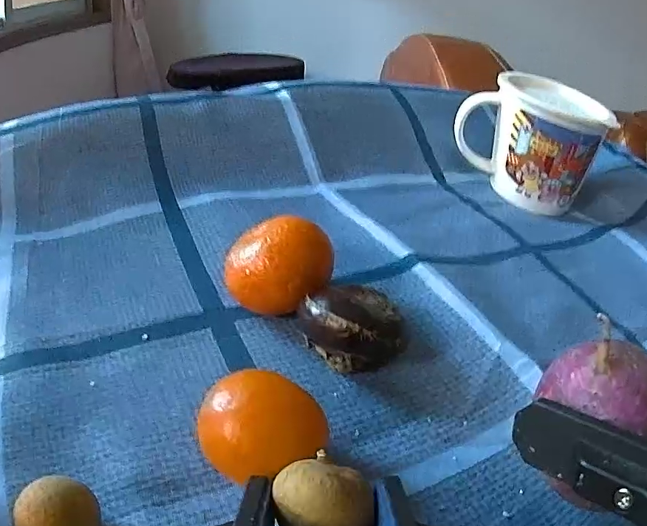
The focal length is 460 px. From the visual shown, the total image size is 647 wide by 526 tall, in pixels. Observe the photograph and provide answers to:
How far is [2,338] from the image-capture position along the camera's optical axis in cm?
16.8

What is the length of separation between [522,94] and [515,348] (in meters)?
0.206

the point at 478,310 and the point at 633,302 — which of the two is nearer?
the point at 478,310

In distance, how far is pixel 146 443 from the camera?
0.138m

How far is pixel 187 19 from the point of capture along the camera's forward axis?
84.99 inches

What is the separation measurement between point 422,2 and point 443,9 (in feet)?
0.370

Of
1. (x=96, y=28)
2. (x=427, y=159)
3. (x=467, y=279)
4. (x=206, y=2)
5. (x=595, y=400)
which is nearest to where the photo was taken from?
(x=595, y=400)

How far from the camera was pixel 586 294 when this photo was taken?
0.814ft

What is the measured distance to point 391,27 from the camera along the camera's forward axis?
2160mm

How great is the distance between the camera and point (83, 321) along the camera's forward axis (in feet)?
0.605

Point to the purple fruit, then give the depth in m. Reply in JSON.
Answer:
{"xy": [611, 392], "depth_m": 0.095}

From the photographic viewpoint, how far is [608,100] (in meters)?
2.179

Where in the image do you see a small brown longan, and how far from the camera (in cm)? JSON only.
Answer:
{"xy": [324, 510], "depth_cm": 9.4}

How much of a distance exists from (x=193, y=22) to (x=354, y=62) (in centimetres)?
89.2

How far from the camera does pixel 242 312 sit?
0.661ft

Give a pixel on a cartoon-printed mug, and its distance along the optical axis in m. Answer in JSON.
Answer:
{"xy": [541, 148], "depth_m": 0.305}

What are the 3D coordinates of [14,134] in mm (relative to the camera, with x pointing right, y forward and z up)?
(-214, 261, 106)

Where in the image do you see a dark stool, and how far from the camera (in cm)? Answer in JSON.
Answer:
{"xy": [235, 71], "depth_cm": 181.9}

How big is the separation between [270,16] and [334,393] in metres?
2.446

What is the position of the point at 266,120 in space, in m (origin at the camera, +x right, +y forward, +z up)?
(-0.041, 0.325, 0.108)

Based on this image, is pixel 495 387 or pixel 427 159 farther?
pixel 427 159

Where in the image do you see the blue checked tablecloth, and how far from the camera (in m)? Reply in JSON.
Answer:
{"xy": [79, 278], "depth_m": 0.209}
